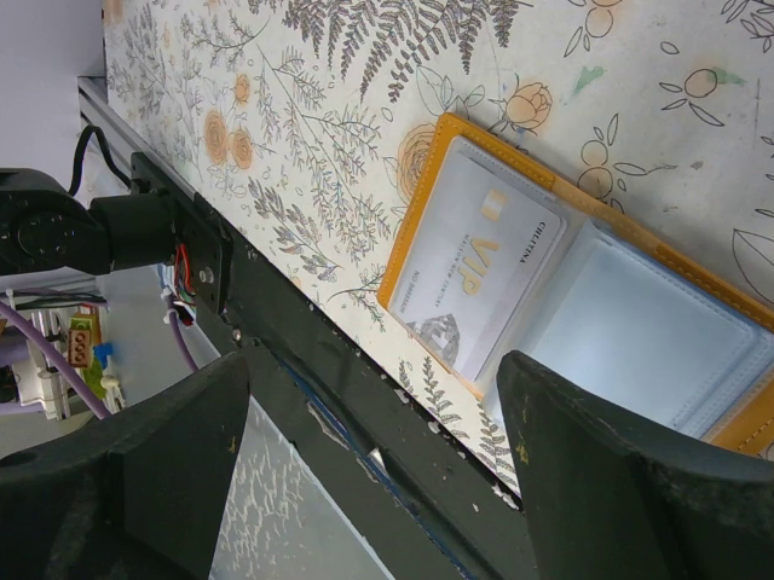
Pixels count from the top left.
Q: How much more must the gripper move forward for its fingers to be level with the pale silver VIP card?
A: 6.8 centimeters
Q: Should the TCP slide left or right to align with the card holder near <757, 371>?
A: right
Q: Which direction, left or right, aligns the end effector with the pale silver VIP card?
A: right
